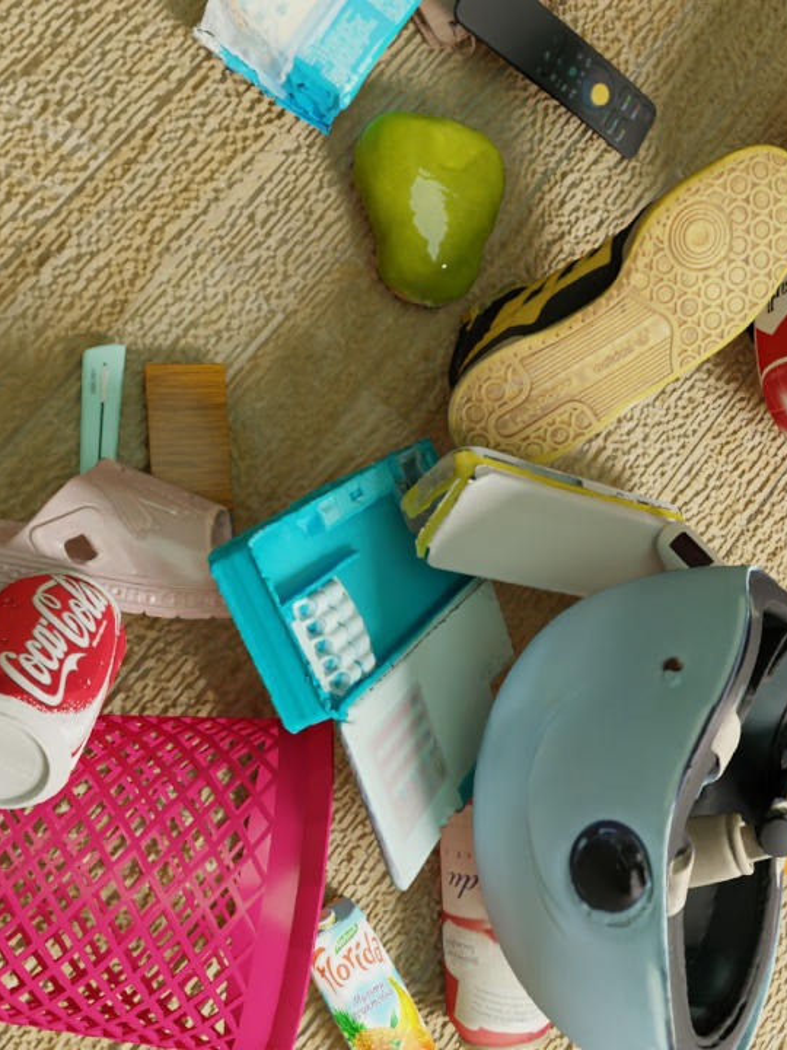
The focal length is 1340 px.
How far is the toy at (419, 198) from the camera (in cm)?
77.7
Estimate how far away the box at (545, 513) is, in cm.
75.6
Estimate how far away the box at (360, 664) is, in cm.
69.7
